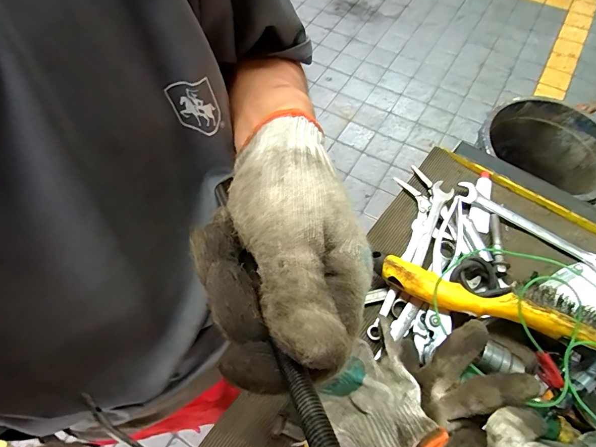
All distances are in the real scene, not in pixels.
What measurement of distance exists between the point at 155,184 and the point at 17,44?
122 mm

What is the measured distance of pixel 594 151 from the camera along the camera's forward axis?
45.87 inches

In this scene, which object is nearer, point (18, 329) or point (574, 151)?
point (18, 329)

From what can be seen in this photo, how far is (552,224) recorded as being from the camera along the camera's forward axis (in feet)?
1.428

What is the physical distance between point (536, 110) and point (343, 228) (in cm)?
143.2

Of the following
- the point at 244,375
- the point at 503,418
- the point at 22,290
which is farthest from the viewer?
the point at 503,418

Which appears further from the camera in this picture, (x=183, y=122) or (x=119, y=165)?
(x=183, y=122)

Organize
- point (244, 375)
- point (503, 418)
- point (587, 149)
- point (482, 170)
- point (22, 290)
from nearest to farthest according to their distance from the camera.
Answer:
point (244, 375)
point (22, 290)
point (503, 418)
point (482, 170)
point (587, 149)

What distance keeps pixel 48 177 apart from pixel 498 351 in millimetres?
396

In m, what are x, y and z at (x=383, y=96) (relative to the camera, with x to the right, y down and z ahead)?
(0.466, -0.684, 1.896)

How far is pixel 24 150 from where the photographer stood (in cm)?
18.0

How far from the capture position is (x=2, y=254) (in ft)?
0.665

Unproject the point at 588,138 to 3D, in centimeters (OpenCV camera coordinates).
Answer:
(99.6, -29.1, 117.2)

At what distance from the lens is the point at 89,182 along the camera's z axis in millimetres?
214

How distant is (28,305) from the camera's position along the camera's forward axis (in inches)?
9.21

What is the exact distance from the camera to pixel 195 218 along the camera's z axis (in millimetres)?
310

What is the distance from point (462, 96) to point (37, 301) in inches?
82.82

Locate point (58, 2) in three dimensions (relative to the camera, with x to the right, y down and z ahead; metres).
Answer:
(-0.107, -0.100, 0.166)

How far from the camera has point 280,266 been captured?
158 millimetres

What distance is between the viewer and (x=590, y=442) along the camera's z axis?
0.225 metres

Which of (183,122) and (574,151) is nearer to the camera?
(183,122)

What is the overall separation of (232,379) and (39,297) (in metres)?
0.166

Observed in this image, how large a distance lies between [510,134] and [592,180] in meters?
0.334
